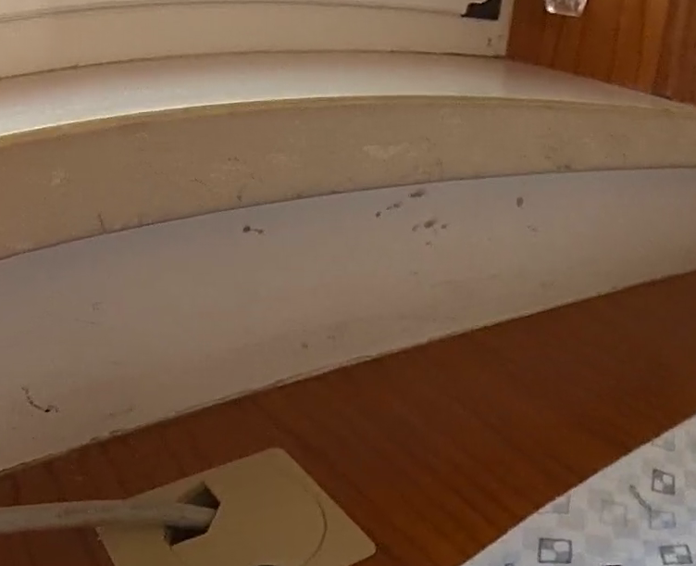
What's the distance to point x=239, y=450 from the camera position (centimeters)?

Around 21.8 cm

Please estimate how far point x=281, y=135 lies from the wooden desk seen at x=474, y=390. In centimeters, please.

Around 13.2 cm

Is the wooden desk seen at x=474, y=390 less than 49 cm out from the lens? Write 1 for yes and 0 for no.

1

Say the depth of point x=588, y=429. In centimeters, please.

Around 23.9 cm

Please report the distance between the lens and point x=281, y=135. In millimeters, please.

Around 175 mm

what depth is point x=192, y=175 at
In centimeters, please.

Around 16.5 cm

